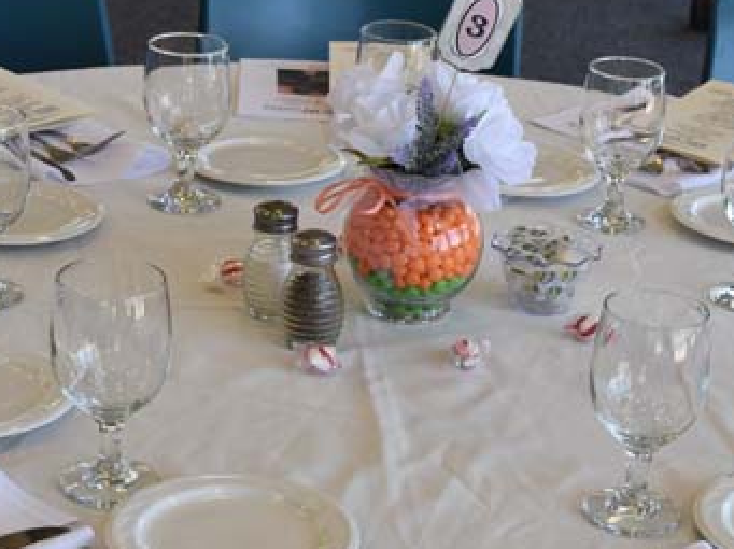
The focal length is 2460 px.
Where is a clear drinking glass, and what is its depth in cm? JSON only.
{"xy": [110, 364], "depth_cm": 161.9}
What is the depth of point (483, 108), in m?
1.834
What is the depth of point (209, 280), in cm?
196.6
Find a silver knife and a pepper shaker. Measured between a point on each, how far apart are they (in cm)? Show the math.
Silver knife: at (3, 545), depth ≈ 156.6 cm
Pepper shaker: at (313, 291), depth ≈ 184.5 cm
Offset across the image ≈ 24.6 cm
Depth offset = 184.5 − 156.6 = 27.9 cm
Distance = √(offset across the image² + depth offset²) = √(24.6² + 27.9²) = 37.2 cm
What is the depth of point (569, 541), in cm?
163.1
